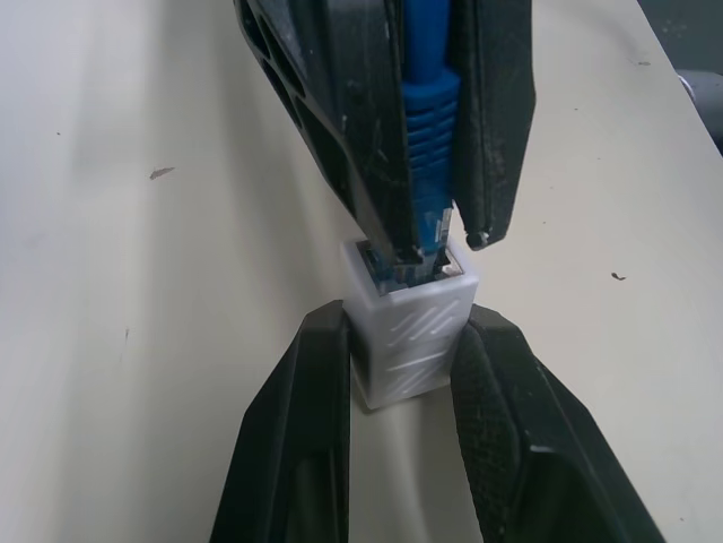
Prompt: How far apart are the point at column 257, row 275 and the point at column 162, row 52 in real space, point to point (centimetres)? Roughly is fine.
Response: Close to 9 cm.

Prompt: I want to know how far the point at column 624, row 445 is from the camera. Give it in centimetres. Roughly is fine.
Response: It's 10 cm away.

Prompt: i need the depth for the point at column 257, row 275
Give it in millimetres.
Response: 114 mm or so.

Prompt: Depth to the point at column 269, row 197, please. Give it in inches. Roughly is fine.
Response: 5 in, roughly.

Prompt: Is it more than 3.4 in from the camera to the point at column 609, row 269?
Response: yes

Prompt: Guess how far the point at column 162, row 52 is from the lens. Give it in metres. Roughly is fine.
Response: About 0.15 m from the camera.

